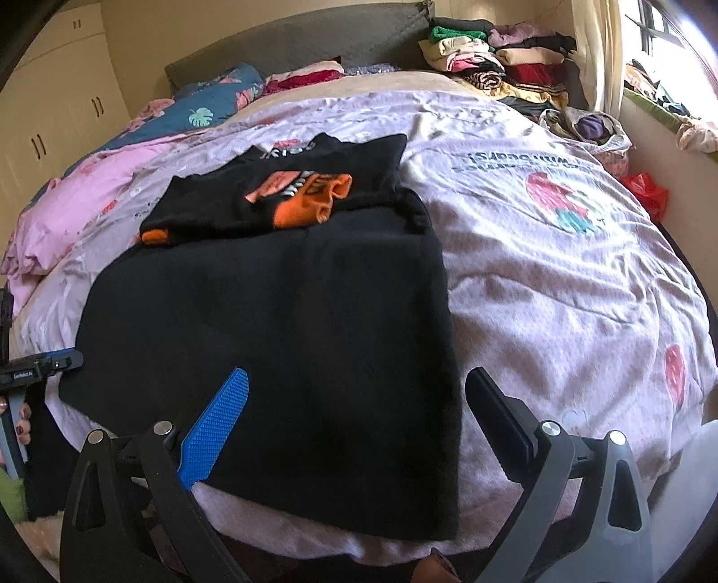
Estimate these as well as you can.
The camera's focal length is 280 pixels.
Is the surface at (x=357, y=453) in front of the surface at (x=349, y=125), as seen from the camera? yes
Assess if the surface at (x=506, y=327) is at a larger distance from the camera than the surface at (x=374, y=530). yes
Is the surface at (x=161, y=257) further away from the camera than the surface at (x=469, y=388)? yes
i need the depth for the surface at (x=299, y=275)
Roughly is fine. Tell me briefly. Around 202 millimeters.
